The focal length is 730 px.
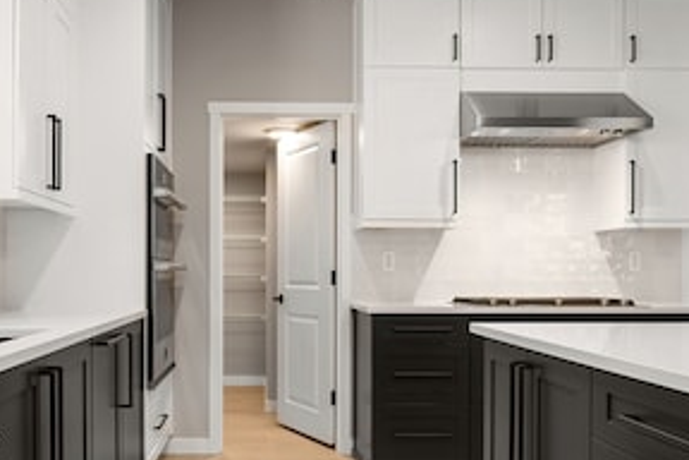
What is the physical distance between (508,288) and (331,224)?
115cm

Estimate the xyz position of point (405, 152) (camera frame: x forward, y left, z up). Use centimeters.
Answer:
(422, -32, 43)

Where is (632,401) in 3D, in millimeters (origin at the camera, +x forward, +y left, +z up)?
(1447, -543, -331)

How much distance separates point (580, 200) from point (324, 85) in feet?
5.62

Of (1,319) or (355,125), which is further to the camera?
(355,125)

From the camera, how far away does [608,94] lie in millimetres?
4337

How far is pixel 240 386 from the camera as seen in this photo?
6.94m

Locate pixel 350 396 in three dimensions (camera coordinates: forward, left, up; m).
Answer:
(4.40, -0.02, -1.01)

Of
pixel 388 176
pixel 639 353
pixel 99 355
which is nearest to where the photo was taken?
pixel 639 353

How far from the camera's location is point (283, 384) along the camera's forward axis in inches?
201

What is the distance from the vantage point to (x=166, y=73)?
415cm

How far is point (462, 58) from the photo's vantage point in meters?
4.26

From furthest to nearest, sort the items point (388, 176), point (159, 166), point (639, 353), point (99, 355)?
1. point (388, 176)
2. point (159, 166)
3. point (99, 355)
4. point (639, 353)

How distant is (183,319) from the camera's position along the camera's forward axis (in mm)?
4247

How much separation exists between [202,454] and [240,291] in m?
3.22

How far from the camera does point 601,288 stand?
466 cm

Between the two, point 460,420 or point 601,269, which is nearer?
point 460,420

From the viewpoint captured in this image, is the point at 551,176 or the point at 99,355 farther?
the point at 551,176

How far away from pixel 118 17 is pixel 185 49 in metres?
0.97

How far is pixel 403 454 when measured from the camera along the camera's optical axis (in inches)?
151

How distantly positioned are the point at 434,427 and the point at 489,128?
1.62 m

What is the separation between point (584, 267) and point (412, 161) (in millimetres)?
1319

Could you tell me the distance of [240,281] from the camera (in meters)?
7.32
